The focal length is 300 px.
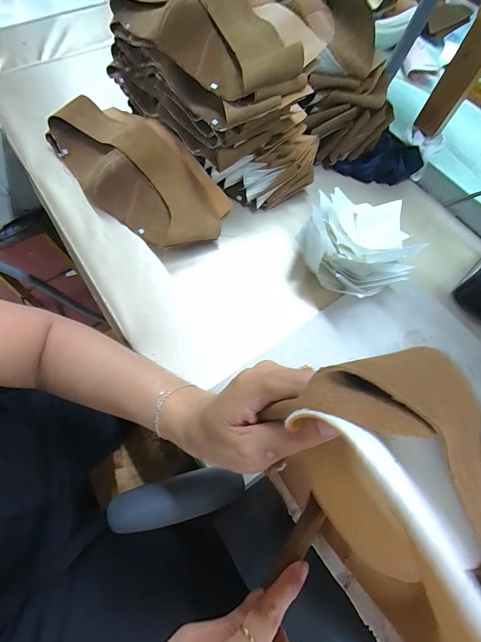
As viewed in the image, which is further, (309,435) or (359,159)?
(359,159)

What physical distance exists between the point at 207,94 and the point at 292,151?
0.133 m

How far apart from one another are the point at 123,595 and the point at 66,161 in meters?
0.624

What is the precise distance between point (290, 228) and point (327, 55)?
0.705 ft

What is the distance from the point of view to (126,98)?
0.490m

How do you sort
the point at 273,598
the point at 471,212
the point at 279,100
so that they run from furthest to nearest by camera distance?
the point at 471,212, the point at 279,100, the point at 273,598

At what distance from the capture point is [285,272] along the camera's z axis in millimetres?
429

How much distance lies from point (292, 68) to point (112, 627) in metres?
0.693

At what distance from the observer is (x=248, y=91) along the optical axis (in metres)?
0.341

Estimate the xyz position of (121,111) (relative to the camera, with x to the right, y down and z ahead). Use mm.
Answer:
(-203, -356, 513)

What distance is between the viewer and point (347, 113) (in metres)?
0.448

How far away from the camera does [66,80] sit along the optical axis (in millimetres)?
559

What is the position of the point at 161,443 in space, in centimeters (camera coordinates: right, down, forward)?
(-14.0, 21.6, 53.1)

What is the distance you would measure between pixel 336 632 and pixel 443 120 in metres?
0.651

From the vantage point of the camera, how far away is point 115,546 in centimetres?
39.9

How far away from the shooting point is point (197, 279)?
16.51 inches

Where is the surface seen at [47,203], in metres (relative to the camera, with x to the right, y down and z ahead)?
(-0.293, -0.178, 0.457)

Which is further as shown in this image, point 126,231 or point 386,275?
point 126,231

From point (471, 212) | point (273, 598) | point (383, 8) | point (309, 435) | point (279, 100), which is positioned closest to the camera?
point (309, 435)

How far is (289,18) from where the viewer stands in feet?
1.251

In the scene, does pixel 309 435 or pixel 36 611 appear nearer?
pixel 309 435

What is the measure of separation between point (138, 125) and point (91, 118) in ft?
0.326

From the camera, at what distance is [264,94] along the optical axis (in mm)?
344
